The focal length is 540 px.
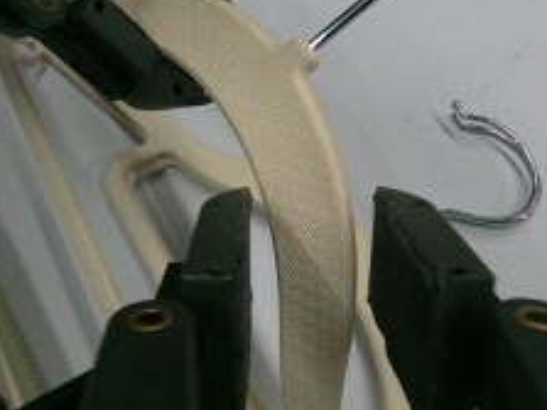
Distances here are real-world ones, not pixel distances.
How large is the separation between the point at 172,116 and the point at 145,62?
3.38 inches

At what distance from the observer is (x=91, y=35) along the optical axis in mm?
121

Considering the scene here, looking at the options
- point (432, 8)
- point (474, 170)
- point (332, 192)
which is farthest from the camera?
point (432, 8)

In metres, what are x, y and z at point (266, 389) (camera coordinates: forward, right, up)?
(0.165, -0.002, -0.057)

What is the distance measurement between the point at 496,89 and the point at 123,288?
18.1 centimetres

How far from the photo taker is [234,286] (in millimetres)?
72

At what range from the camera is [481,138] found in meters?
0.225

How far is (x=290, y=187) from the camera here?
91 millimetres

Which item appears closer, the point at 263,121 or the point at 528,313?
the point at 528,313

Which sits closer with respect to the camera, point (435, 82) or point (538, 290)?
point (538, 290)

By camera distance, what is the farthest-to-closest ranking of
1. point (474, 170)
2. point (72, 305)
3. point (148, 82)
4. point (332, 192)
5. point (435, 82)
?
point (435, 82), point (474, 170), point (72, 305), point (148, 82), point (332, 192)

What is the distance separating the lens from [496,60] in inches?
9.82

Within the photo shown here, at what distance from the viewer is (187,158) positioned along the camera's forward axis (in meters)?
0.200

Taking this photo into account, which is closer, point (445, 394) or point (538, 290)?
point (445, 394)

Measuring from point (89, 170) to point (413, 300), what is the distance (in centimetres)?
15.2

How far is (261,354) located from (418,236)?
10.4 centimetres

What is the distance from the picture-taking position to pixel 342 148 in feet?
0.701

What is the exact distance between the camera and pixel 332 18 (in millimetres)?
251

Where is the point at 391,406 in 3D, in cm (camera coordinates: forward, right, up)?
(16.4, 3.6, -6.2)

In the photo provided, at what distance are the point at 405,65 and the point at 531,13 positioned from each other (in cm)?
8.3

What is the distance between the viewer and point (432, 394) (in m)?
0.072

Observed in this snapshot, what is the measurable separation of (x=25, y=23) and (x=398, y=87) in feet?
0.534

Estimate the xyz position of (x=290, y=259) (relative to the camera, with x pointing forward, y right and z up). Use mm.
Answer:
(91, 3, -9)
